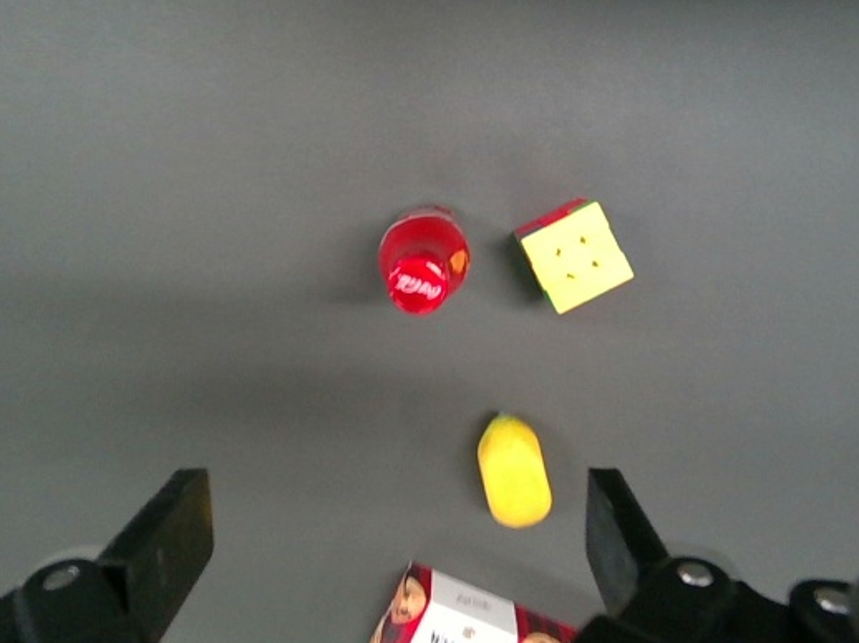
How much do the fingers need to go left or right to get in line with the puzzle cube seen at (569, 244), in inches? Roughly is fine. Right by 4 inches
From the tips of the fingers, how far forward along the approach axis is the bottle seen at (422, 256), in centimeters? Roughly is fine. 15 centimeters
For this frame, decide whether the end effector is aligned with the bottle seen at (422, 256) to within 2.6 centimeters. No
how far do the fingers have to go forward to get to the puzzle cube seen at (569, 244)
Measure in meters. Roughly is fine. 0.27 meters
